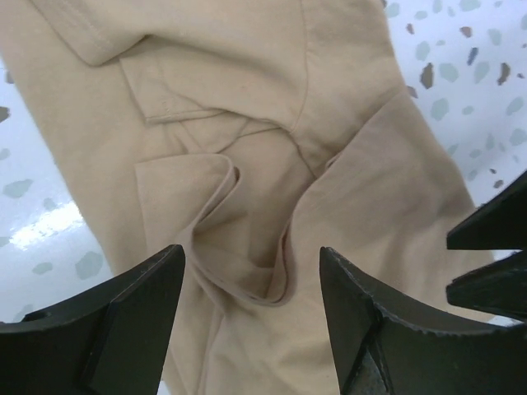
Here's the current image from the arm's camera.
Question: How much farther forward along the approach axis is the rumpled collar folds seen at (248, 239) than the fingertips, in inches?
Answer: ~1.9 in

